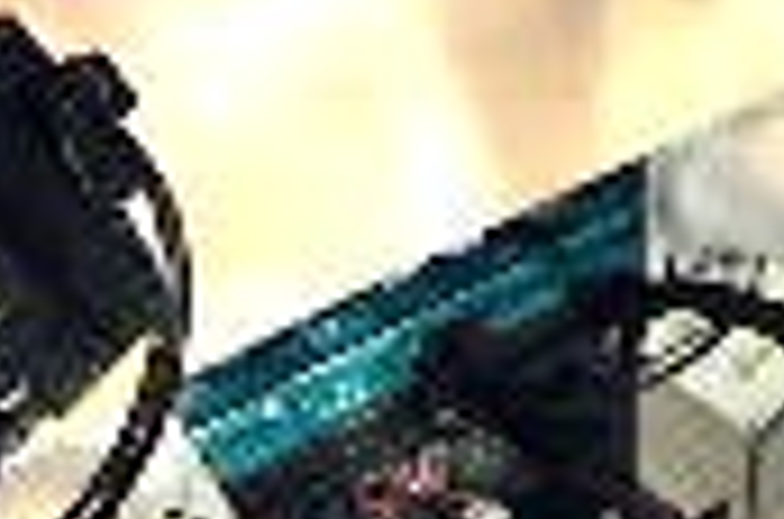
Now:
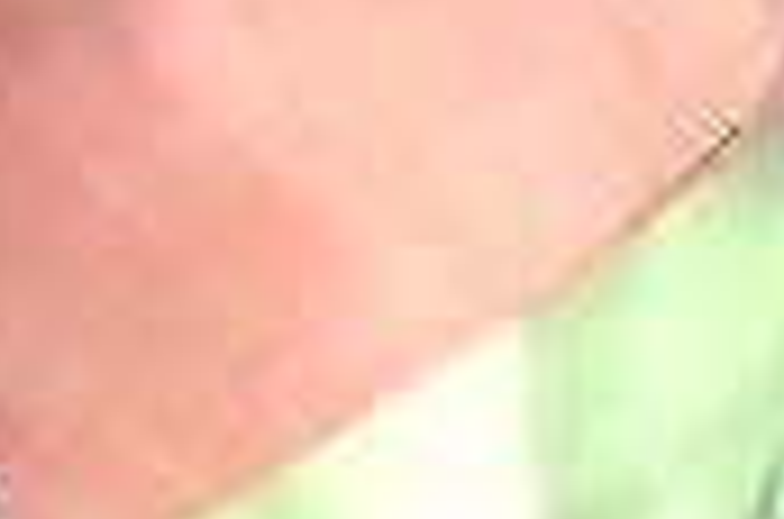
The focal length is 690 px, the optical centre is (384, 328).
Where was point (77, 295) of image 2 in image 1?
out of view
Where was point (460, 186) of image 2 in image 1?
out of view
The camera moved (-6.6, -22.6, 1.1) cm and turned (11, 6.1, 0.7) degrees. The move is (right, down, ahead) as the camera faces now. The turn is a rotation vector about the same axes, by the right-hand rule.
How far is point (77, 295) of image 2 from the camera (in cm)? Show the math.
In image 1: out of view, so can't triangulate
Estimated depth ≈ 11.2 cm
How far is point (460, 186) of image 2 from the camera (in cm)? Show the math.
In image 1: out of view, so can't triangulate
Estimated depth ≈ 15.8 cm
